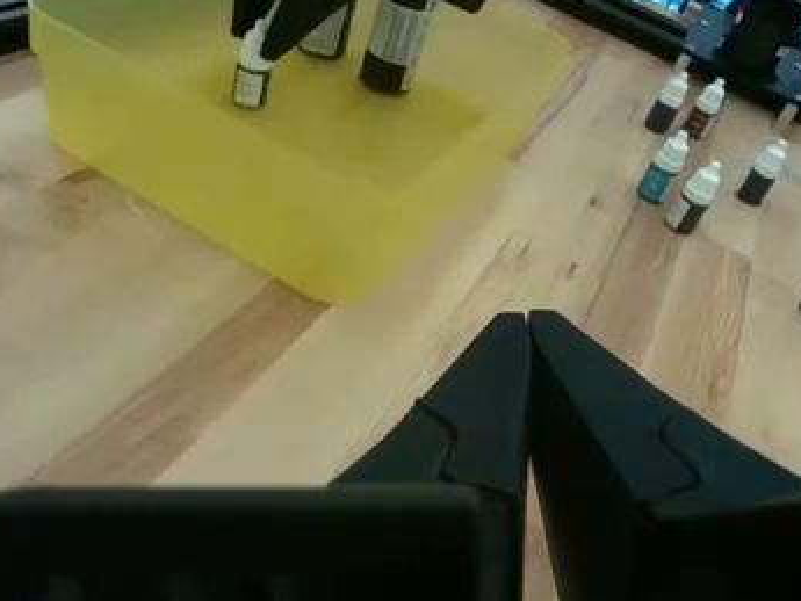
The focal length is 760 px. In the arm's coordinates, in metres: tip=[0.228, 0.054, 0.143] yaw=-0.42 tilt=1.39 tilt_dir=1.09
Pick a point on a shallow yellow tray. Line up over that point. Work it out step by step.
Shallow yellow tray: at (168, 142)
Spot straight below the gripper: below the image
Error right in the image ≈ -0.105 m
Error up in the image ≈ 0.198 m
Image right, in the arm's axes = (cos(yaw), sin(yaw)) = (cos(-0.42), sin(-0.42)) = (0.913, -0.408)
Image up, in the arm's axes = (-sin(yaw), cos(yaw)) = (0.408, 0.913)
Move = error right * image right + error up * image up = -0.105 * (0.913, -0.408) + 0.198 * (0.408, 0.913) = (-0.015, 0.224) m
Target = tip + move = (0.228, 0.054) + (-0.015, 0.224) = (0.213, 0.278) m
Length of the move = sqrt((-0.015)^2 + 0.224^2) = 0.225 m
Lined up to begin with (within 0.02 m)? 0.225 >= 0.02, so no
